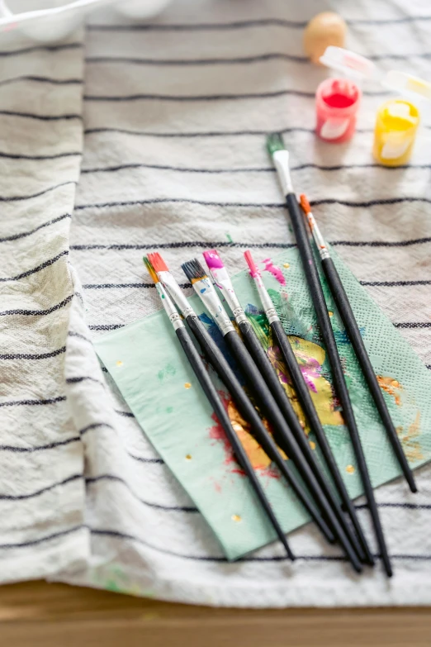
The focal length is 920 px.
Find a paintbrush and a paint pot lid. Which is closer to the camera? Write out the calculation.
Paintbrush: at (327, 329), depth ≈ 39.1 cm
Paint pot lid: at (348, 63), depth ≈ 45.2 cm
Compare the depths: 39.1 < 45.2
Closer: paintbrush
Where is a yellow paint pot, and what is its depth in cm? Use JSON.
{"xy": [395, 132], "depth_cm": 43.3}
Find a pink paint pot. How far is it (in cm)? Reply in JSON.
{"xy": [337, 109], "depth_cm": 43.9}
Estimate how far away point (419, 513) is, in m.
0.37
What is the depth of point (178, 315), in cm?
39.6
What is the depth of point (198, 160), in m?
0.45
